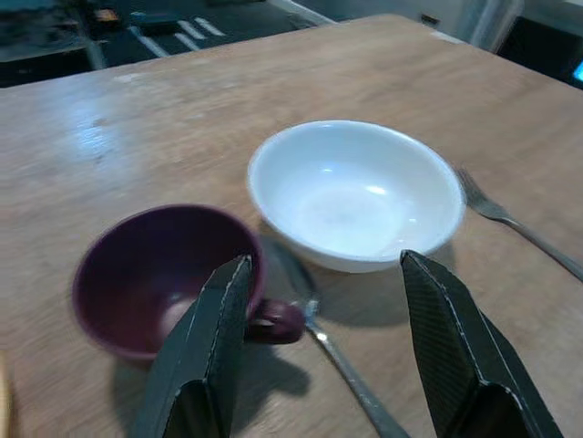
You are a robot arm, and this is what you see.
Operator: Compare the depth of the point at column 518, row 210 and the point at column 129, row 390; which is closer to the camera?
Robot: point at column 129, row 390
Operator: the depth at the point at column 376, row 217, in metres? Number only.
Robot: 0.297
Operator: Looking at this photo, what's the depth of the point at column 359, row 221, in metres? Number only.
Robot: 0.294
